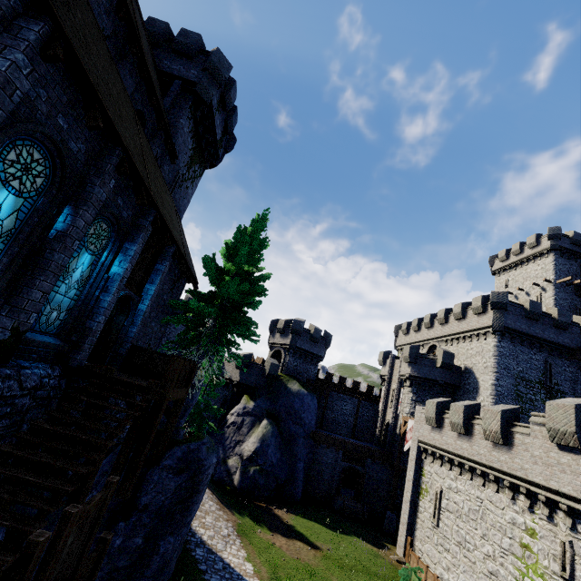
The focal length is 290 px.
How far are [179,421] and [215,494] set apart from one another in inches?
318

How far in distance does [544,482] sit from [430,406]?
9129 mm

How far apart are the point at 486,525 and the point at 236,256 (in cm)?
2084

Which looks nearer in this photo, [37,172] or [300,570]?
[37,172]

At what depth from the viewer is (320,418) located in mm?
37438

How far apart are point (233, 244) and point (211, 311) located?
468cm

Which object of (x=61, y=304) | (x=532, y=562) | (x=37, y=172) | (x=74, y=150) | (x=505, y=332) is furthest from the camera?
(x=505, y=332)

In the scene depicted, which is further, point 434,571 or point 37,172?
point 434,571

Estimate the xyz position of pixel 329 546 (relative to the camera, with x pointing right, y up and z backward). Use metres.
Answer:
(2.51, -16.27, -18.50)

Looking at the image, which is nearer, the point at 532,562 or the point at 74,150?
the point at 74,150

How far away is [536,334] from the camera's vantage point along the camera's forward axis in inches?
1095

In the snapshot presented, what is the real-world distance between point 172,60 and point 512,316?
3505 centimetres

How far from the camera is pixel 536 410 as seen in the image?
1026 inches

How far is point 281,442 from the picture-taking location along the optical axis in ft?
92.1

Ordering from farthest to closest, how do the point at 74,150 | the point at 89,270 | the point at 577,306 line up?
1. the point at 577,306
2. the point at 89,270
3. the point at 74,150

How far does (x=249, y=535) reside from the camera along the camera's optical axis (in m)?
18.5

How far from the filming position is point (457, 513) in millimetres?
18438

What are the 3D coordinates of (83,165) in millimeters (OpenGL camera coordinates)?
(-5196, 3127, -7277)

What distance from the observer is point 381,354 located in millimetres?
39625

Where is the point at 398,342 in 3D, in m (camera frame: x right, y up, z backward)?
(17.18, -8.27, -46.00)

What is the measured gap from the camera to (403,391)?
3319 centimetres

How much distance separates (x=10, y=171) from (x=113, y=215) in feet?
11.0

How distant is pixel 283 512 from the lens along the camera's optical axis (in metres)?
23.2
